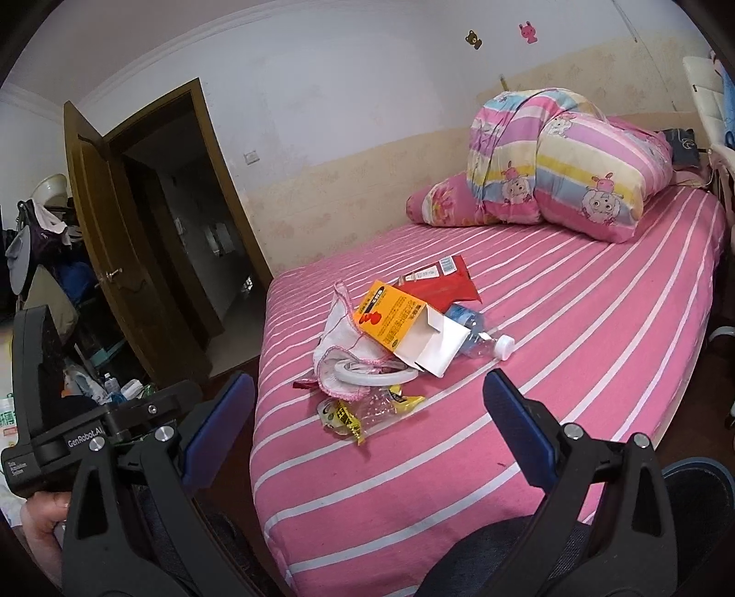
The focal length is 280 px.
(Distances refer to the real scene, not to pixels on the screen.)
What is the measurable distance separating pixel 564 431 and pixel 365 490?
0.247 meters

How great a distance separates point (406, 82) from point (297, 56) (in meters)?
0.840

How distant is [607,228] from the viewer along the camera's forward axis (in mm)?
476

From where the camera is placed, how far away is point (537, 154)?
59.8 centimetres

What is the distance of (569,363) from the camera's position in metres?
0.283

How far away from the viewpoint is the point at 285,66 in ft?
4.670

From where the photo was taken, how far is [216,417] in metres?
0.081

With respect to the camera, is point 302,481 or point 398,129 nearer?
point 302,481

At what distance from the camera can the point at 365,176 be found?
1.798 meters

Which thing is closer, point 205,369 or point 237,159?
point 237,159

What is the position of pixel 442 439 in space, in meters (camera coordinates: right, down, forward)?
(0.079, 0.154, 0.269)

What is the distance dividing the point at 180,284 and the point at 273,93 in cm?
196.0

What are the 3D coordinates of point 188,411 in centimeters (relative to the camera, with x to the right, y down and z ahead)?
(-10.9, 6.9, 13.5)

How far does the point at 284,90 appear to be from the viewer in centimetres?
148.3

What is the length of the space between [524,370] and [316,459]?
0.912 ft

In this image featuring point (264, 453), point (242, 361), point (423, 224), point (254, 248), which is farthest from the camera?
point (242, 361)

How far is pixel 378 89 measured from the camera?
1662 millimetres

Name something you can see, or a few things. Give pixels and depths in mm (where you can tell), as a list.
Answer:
- clear plastic bottle (475, 332)
- red packet (440, 285): 415 mm
- white ring (375, 369)
